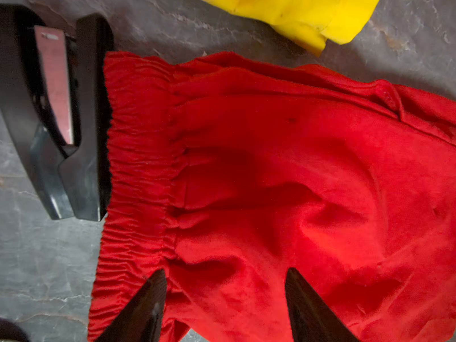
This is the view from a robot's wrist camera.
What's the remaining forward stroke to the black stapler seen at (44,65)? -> approximately 46 mm
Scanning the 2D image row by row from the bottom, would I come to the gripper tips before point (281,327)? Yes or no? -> no
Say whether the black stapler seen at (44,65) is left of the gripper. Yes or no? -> yes
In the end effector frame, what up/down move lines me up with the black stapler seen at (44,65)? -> up by 88 mm
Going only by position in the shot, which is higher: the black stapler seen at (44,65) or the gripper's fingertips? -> the black stapler seen at (44,65)
